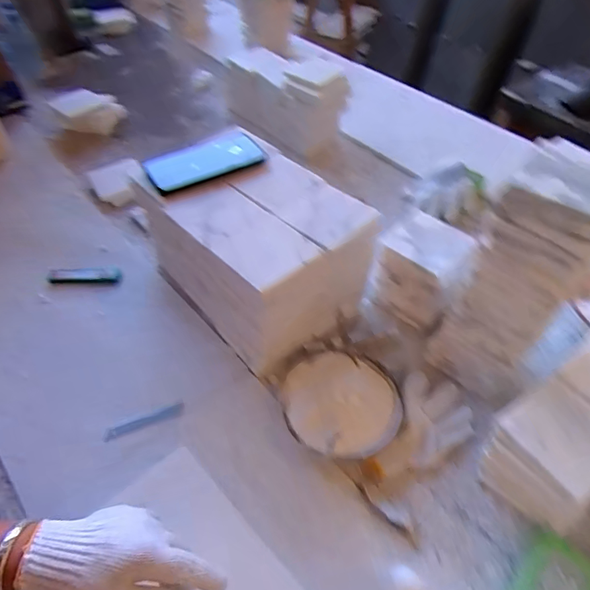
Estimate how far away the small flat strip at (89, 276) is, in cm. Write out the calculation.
Edge pixels: (47, 275), (122, 275)
True size ≈ 12.5 cm
Size in the image = 122 - 47 = 75 px
Focal length ≈ 450 px
Depth = focal length * true size / size in the image = 450 * 12.5 / 75 = 75.0 cm
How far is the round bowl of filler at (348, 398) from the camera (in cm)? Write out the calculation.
Edge pixels: (281, 404), (402, 404)
True size ≈ 15.5 cm
Size in the image = 402 - 281 = 121 px
Depth = focal length * true size / size in the image = 450 * 15.5 / 121 = 57.6 cm
